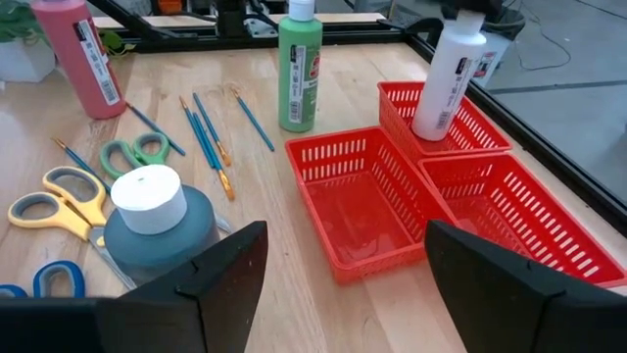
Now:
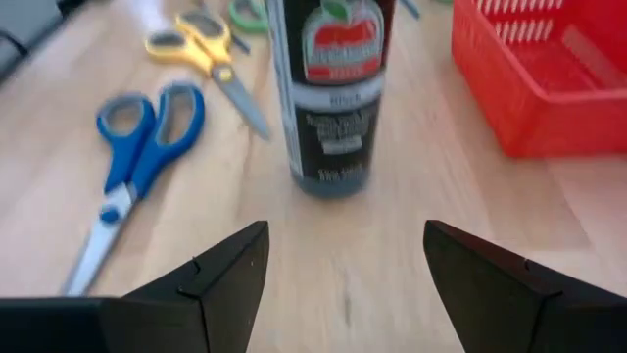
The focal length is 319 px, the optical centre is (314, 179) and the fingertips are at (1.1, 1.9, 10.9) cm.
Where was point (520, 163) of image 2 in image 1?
[347, 285]
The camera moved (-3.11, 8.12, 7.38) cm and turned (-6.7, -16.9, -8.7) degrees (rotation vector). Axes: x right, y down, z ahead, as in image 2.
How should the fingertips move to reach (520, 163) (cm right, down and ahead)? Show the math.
In image 1: (347, 285)
Lens distortion: small
Without the rotation = (347, 285) rotated by (6.7, 16.9, 8.7) degrees = (430, 262)
Disparity in y = 262 − 163 = 99 px
Pixels from centre = 262 − 179 = 83 px
Depth = (focal length × move down − pixels from centre × move ahead) ÷ disparity = (319 × 8.12 − 83 × 7.38) ÷ 99 = (2590.28 − 612.54) ÷ 99 = 1977.74 ÷ 99 = 20.0 cm
Right of the camera = (x − centre x) × depth ÷ focal length = (520 − 314) × 20.0 ÷ 319 = 12.9 cm
Down from the camera = (y − centre y) × depth ÷ focal length = (163 − 179) × 20.0 ÷ 319 = -1.0 cm
From the fingertips = (right, down, depth) − fingertips = (12.9, -1.0, 20.0) − (1.1, 1.9, 10.9) = (11.8, -2.9, 9.1) cm
If I closed now, would that point be between the fingertips? no
